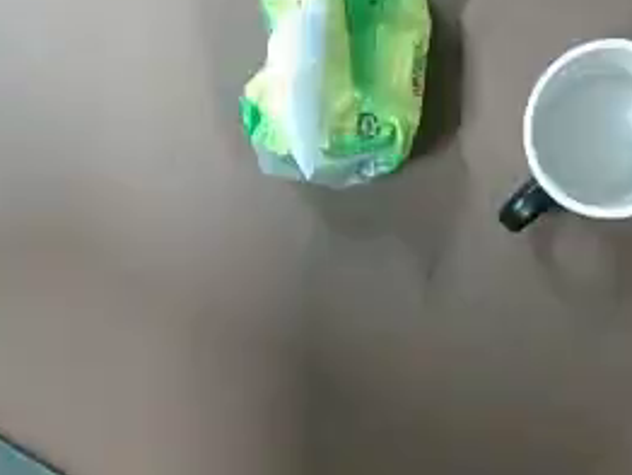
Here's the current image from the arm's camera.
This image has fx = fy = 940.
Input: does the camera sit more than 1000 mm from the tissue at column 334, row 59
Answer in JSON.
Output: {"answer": false}
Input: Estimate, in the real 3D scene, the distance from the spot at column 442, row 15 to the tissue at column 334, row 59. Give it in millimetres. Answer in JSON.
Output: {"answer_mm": 95}
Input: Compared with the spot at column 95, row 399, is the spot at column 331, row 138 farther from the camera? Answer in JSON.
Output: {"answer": false}
